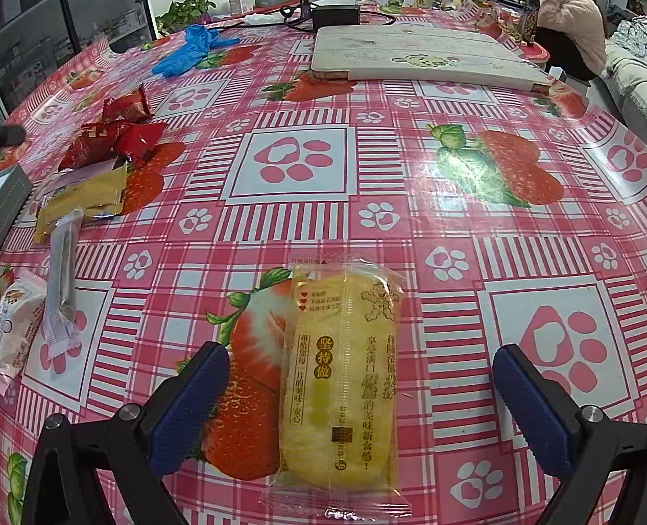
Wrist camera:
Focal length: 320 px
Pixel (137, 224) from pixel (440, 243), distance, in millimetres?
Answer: 167
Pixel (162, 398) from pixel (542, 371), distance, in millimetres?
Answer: 132
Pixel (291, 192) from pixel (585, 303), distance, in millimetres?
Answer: 158
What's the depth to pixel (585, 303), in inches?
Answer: 4.2
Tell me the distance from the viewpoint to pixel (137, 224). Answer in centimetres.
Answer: 16.3
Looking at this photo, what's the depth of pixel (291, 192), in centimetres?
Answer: 16.2
